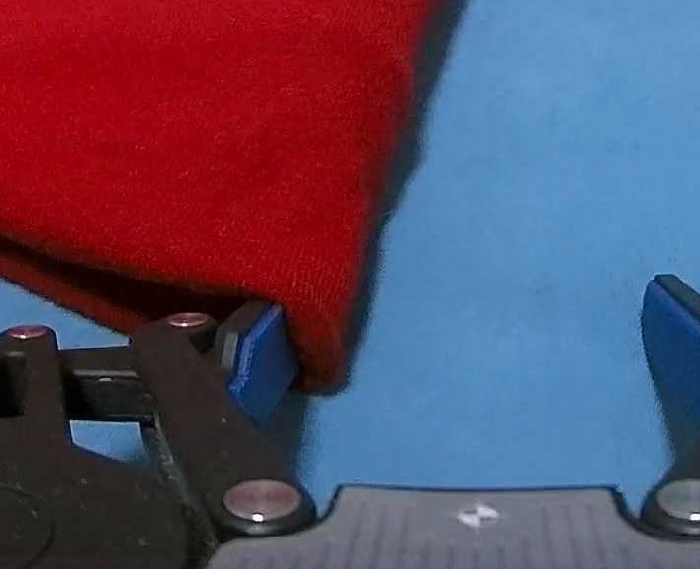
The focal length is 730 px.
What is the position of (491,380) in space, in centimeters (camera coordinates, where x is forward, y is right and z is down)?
(15.1, 2.9, 2.1)

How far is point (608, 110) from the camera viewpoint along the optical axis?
19.3cm

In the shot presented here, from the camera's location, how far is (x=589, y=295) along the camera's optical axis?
0.159 meters

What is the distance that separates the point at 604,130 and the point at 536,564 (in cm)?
15.7

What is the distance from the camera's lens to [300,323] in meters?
0.138

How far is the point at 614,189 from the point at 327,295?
8.3cm

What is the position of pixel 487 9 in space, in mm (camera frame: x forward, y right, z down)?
(229, 45, -91)

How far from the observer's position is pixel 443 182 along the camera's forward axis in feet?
0.598

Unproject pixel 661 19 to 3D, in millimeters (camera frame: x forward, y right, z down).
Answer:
(221, 105, -88)

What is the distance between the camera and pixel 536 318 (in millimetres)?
158

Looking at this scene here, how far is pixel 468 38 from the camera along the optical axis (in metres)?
0.218

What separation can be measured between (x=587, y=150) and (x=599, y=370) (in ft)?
0.215

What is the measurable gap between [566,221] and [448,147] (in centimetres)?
3.8

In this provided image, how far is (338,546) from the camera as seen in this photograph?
6.1 cm

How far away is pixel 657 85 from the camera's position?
19.8 centimetres

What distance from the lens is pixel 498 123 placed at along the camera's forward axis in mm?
193

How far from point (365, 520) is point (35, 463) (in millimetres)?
33
